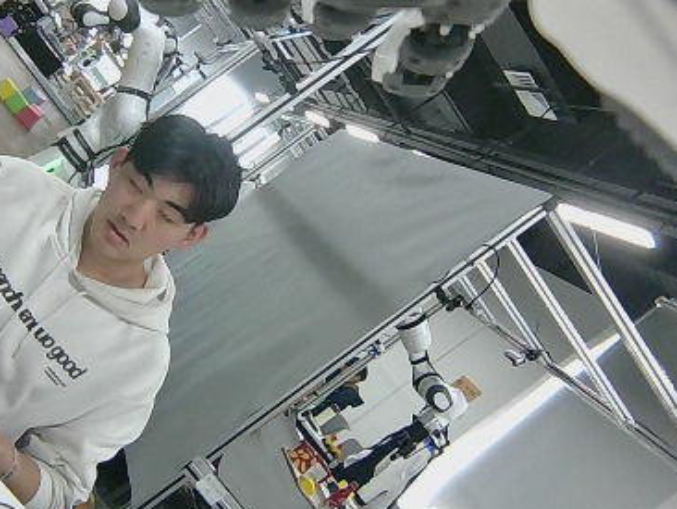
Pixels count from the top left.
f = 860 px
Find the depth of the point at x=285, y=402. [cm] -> Approximately 232 cm.
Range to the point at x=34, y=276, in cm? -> Approximately 126 cm.
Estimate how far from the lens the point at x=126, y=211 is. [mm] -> Approximately 1221 mm.
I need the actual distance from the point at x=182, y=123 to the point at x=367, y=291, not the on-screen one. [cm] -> Approximately 139 cm.
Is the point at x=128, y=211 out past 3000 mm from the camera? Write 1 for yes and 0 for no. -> 0
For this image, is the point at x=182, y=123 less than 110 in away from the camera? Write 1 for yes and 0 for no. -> 1
